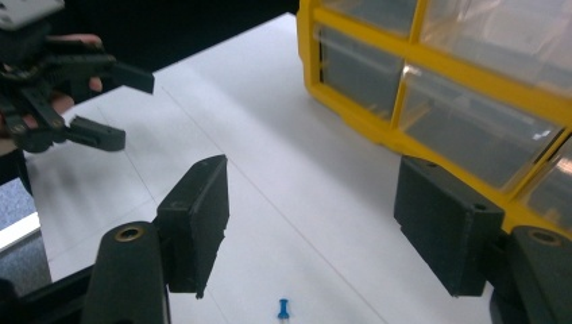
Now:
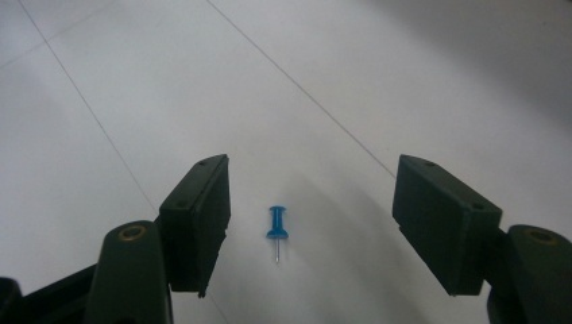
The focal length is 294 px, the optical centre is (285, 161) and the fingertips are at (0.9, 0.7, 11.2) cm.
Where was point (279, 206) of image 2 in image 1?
[285, 299]
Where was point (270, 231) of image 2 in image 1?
[279, 313]
